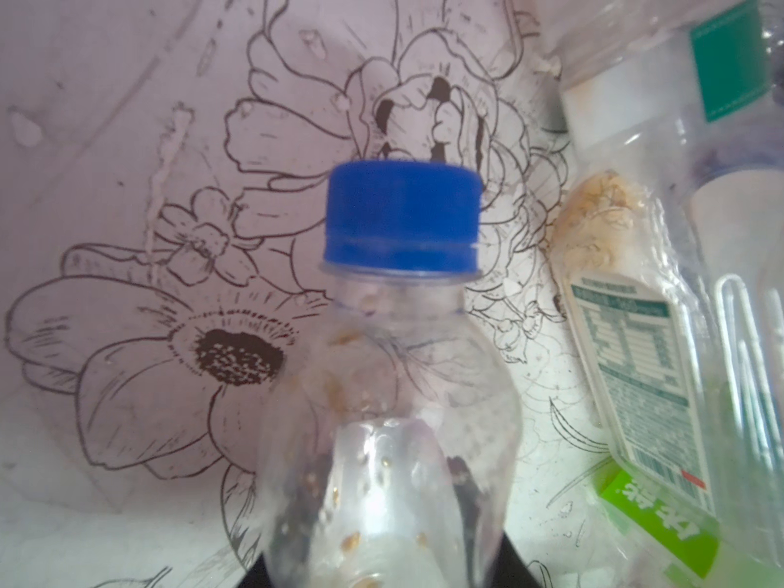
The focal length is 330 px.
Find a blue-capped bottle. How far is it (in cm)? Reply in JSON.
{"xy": [351, 529], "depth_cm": 6.6}
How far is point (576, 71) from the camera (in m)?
0.089
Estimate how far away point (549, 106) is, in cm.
11.0
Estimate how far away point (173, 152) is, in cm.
7.9
